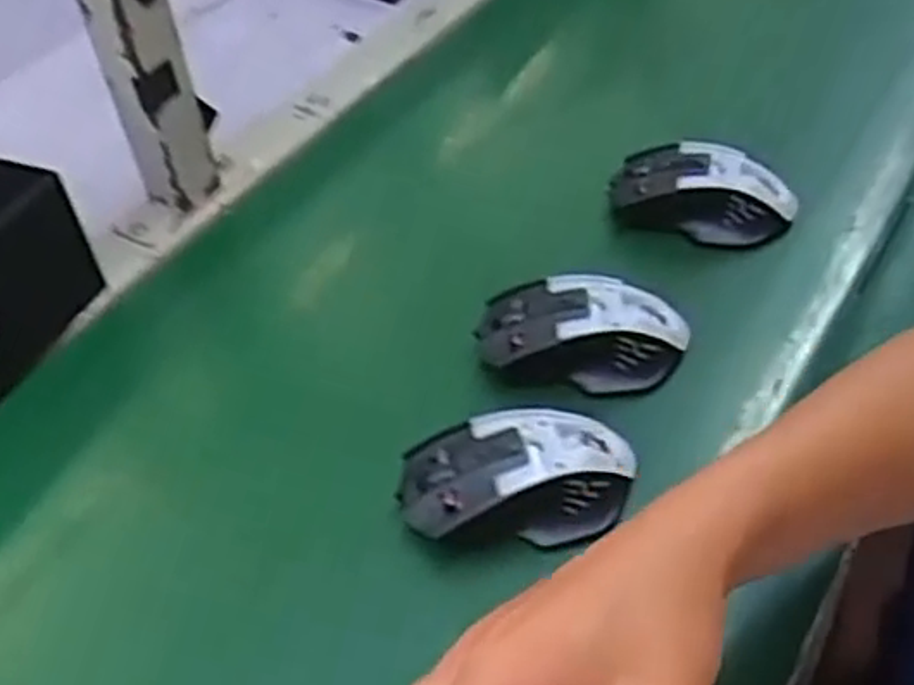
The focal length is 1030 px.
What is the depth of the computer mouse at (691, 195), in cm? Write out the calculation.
Endpoints: (615, 172), (796, 216)
Actual span ≈ 12.0 cm
Span in the image = √((796 - 615)² + (216 - 172)²) = 186 px
Distance = focal length × actual span / span in the image = 1030 × 12.0 / 186 = 66.5 cm
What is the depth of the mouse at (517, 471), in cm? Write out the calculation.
Endpoints: (401, 467), (634, 483)
Actual span ≈ 11.5 cm
Span in the image = √((634 - 401)² + (483 - 467)²) = 234 px
Distance = focal length × actual span / span in the image = 1030 × 11.5 / 234 = 50.6 cm
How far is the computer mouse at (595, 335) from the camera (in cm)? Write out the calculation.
Endpoints: (480, 319), (687, 348)
Actual span ≈ 11.8 cm
Span in the image = √((687 - 480)² + (348 - 319)²) = 209 px
Distance = focal length × actual span / span in the image = 1030 × 11.8 / 209 = 58.2 cm
